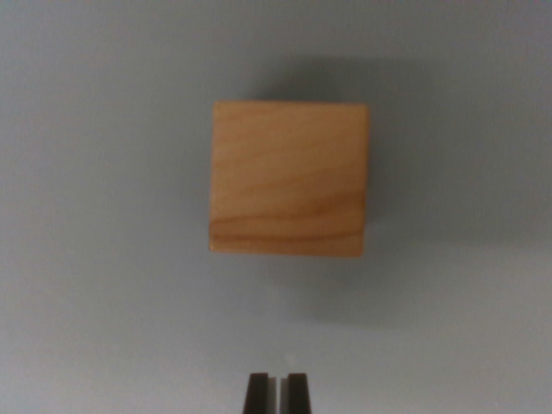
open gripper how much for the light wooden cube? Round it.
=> 4 cm
